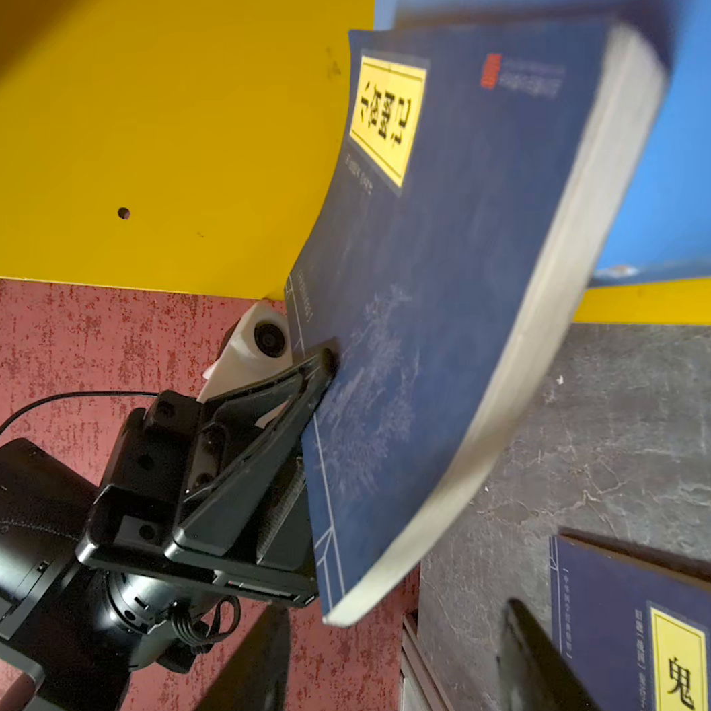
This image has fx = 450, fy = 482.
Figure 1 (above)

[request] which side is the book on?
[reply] right
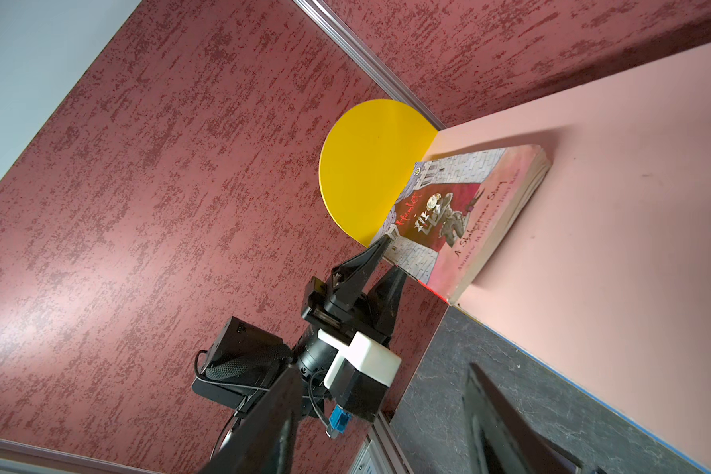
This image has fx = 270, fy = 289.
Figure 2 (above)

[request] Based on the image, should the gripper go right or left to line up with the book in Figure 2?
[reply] right
